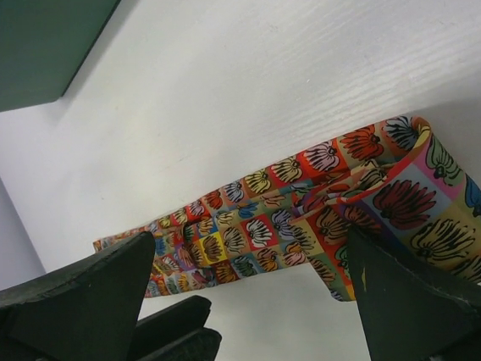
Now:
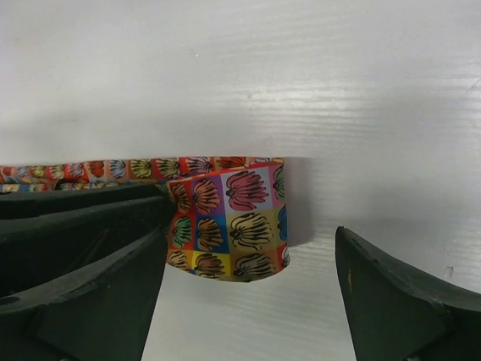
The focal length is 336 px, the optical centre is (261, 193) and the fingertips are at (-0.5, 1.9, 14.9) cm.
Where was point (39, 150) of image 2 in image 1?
[160, 200]
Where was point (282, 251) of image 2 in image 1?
out of view
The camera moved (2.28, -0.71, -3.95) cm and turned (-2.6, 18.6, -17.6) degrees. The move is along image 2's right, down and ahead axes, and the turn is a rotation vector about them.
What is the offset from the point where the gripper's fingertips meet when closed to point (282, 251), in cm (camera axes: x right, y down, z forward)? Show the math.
Same point in image 1: out of view, so can't triangulate
Depth ≈ 17.0 cm
Right of the camera = (x - centre x) × depth / focal length = (282 - 261) × 17.0 / 336 = 1.1 cm
Down from the camera = (y - centre y) × depth / focal length = (251 - 193) × 17.0 / 336 = 2.9 cm
From the fingertips = (right, down, depth) - fingertips = (1.1, 2.9, 17.0) - (-0.5, 1.9, 14.9) = (1.6, 1.0, 2.1) cm
Would closing now pinch that exact spot? no
